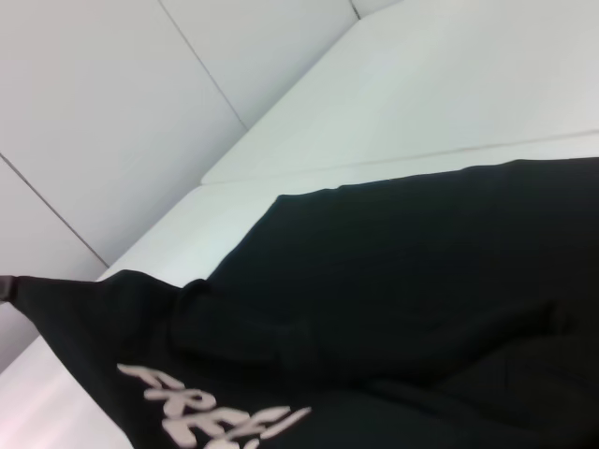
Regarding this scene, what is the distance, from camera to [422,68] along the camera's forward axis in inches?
33.53

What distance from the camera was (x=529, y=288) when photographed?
1.303 ft

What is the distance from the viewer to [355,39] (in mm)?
1196

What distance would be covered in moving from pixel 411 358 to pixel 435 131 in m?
0.347

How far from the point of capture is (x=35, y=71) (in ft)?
3.024

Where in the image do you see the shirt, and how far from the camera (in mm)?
(421, 271), 476 mm

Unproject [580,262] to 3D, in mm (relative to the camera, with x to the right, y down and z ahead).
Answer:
(188, 25, 390)

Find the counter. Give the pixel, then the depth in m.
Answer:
[450, 85], 0.747 m

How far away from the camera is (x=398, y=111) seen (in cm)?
77.5

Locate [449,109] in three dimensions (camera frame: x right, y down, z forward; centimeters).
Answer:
(17.6, -14.2, 69.4)

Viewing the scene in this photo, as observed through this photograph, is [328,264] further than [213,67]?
No

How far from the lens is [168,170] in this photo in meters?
1.078

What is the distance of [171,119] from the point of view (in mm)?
1073

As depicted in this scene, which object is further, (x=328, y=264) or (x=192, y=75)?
(x=192, y=75)

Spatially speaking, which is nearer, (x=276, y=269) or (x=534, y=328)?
(x=534, y=328)

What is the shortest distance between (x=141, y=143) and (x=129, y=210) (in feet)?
0.405

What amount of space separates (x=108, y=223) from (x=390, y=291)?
2.253 feet

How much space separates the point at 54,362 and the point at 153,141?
0.453 metres

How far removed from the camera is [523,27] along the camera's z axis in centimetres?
76.2
